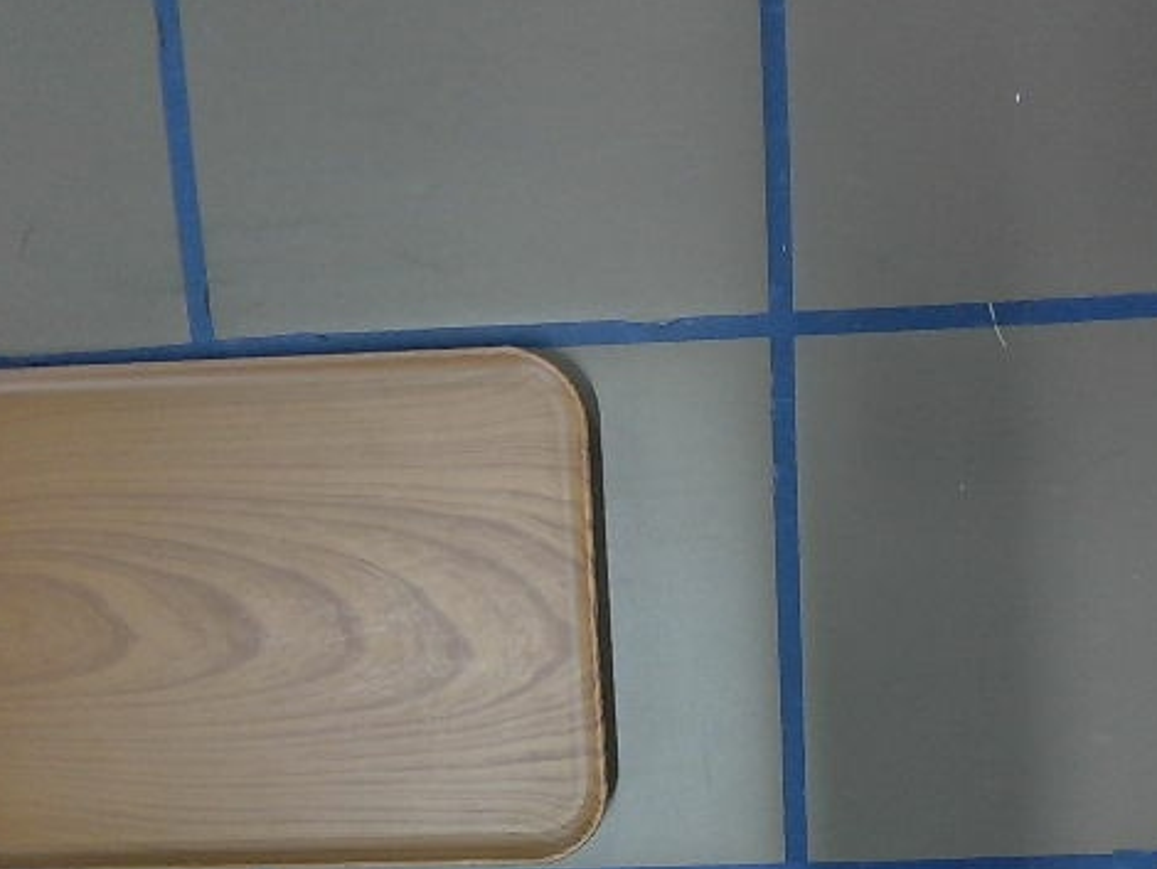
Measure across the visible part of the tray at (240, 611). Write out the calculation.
Actual size ≈ 22.6 cm
Edges: (237, 359), (256, 864)
Size in pixels = √((256 − 237)² + (864 − 359)²) = 505 px
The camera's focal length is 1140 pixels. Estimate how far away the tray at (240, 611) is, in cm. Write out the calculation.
Depth = focal length × actual size / size in pixels = 1140 × 22.6 / 505 = 51.0 cm
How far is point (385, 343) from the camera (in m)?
0.48
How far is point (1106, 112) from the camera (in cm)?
45.4
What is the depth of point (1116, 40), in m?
0.45
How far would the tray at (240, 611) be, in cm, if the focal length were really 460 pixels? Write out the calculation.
Depth = focal length × actual size / size in pixels = 460 × 22.6 / 505 = 20.6 cm
